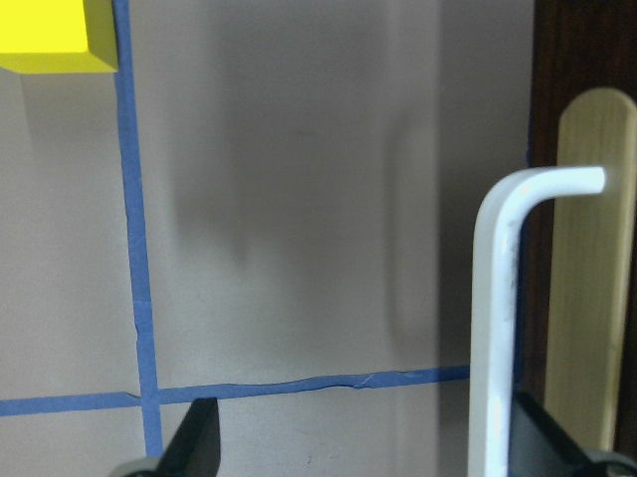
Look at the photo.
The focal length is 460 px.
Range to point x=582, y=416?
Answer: 15.9 centimetres
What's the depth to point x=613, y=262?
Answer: 14.5 centimetres
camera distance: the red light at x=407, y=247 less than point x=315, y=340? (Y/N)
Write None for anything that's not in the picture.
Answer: None
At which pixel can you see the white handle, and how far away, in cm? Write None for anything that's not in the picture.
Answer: x=495, y=299, 14.0 centimetres
